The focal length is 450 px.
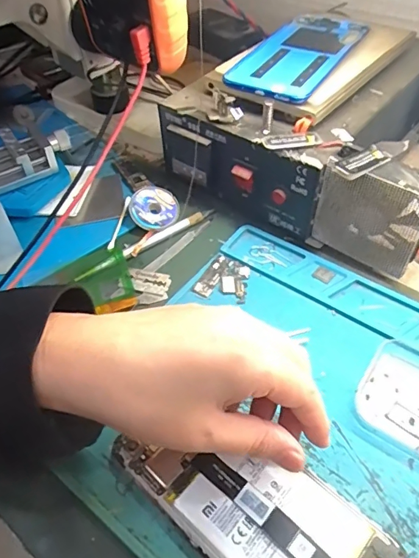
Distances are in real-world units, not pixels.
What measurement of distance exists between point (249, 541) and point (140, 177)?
0.337 metres

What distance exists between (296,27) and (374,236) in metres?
0.235

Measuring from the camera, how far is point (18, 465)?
0.912ft

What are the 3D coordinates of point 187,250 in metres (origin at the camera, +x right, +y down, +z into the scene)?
(-0.020, -0.025, 0.402)

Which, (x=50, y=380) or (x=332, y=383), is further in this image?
(x=332, y=383)

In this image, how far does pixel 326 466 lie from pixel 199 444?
3.92 inches

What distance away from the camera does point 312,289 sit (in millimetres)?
364

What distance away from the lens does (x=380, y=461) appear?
10.90 inches

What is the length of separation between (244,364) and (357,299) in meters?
0.180

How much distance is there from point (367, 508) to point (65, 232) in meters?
0.330

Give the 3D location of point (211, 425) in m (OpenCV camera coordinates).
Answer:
(0.001, 0.069, 0.217)

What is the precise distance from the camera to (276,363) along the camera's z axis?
0.720ft

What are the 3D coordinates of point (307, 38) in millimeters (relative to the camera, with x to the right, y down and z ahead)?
(94, -231, 430)

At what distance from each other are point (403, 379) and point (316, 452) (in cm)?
7.9

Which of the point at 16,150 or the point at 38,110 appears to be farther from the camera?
the point at 38,110

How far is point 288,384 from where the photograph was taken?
0.727 feet

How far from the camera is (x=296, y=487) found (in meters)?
0.261

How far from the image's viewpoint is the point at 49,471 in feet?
0.911

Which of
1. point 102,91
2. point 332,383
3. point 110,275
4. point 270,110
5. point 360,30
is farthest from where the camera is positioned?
point 102,91

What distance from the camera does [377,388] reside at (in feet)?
0.999

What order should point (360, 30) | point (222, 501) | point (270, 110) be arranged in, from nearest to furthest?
1. point (222, 501)
2. point (270, 110)
3. point (360, 30)

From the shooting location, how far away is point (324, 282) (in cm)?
36.7
